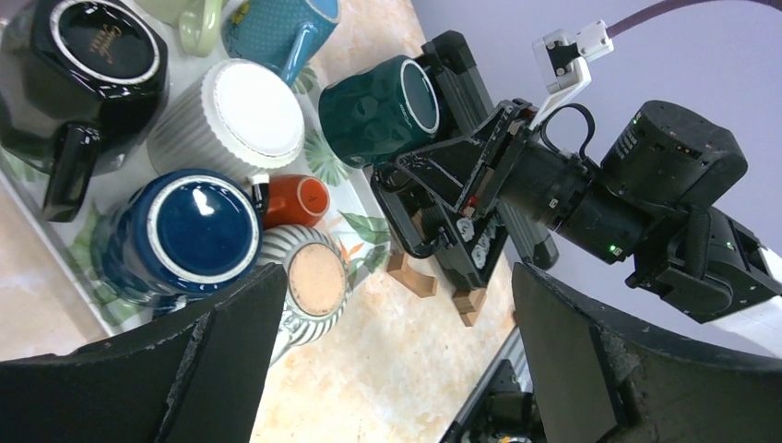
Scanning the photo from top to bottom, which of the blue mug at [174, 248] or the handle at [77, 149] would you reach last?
the blue mug

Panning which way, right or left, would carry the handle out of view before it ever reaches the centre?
right

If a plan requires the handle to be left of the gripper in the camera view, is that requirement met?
yes

